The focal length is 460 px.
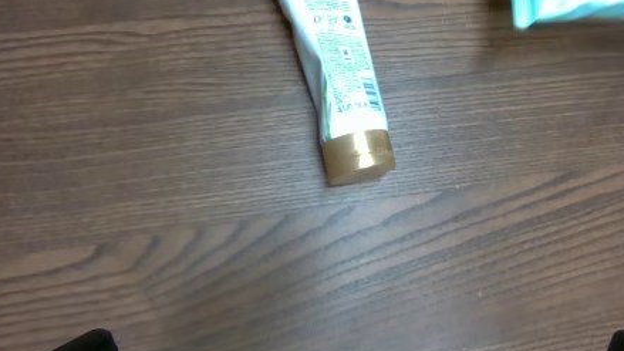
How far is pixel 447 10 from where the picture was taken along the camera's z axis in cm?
36.8

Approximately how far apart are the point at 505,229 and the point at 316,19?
0.691ft

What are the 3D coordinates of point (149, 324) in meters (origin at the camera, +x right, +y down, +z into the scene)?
(-0.114, 0.106, 0.334)

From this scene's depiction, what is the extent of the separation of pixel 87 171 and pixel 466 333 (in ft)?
0.997

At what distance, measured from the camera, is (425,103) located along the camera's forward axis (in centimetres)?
35.8

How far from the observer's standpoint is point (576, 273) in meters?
0.342

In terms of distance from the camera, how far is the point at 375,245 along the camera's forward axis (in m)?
0.343

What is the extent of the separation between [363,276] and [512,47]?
22.0 centimetres

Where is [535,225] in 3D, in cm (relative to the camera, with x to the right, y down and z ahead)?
(17.5, 3.9, 34.7)

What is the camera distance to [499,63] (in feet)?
1.191

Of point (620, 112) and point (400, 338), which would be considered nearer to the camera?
point (400, 338)

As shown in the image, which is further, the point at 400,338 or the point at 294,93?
the point at 294,93

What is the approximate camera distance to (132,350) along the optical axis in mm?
331

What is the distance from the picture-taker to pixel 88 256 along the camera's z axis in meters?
0.339

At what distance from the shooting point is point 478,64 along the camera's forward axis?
0.362 m

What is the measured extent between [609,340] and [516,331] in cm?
7.7
